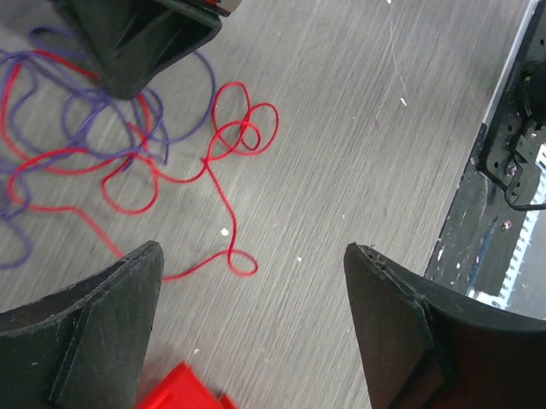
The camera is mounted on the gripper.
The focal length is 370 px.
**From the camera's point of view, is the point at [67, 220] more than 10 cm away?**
yep

